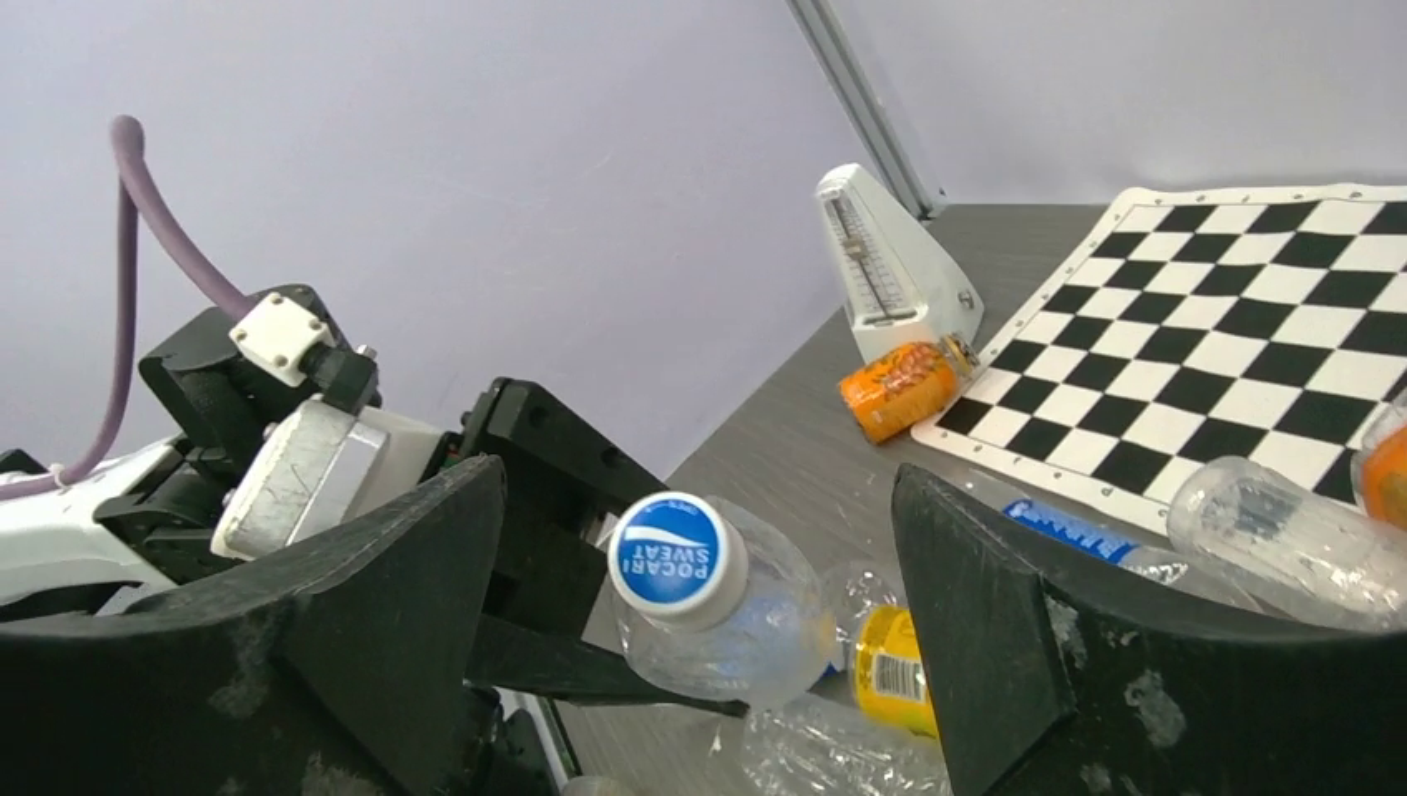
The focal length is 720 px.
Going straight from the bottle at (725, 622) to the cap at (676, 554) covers 2.7 cm.
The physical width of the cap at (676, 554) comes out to 3.4 cm.
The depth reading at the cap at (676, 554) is 16.4 cm.
